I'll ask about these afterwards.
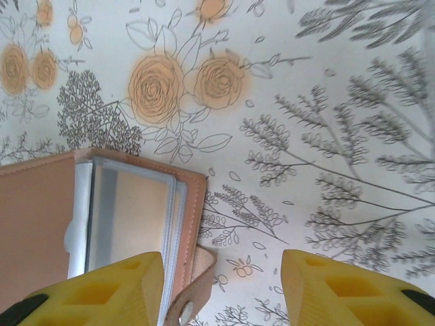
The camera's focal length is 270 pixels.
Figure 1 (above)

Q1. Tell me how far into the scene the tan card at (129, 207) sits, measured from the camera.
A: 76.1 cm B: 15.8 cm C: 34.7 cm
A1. B

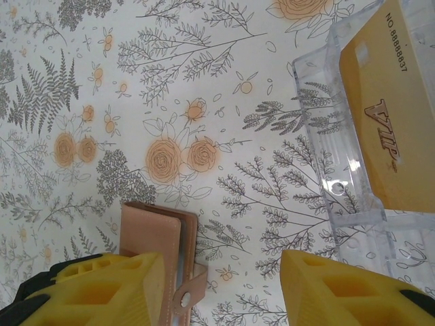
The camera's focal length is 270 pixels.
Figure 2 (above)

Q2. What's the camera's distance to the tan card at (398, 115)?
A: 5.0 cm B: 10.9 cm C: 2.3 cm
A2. B

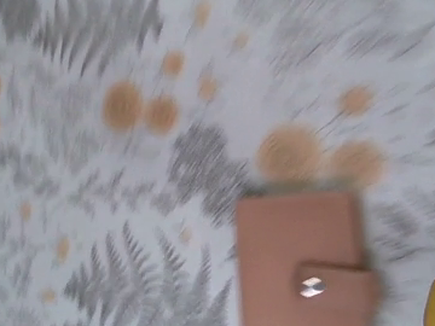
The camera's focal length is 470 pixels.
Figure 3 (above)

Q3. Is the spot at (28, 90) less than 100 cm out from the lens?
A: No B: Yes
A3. B

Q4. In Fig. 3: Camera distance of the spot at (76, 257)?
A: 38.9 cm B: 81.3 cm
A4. A

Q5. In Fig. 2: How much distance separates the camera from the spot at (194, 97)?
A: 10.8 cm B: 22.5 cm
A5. B

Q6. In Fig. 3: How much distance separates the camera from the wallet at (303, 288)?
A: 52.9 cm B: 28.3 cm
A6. B

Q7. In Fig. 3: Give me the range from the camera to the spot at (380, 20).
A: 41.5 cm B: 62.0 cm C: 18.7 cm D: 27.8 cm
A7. D

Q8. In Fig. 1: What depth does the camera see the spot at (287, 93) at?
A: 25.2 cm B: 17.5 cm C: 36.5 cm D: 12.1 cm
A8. D

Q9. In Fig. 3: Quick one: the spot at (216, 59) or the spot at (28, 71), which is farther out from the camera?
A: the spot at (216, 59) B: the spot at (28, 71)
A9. B

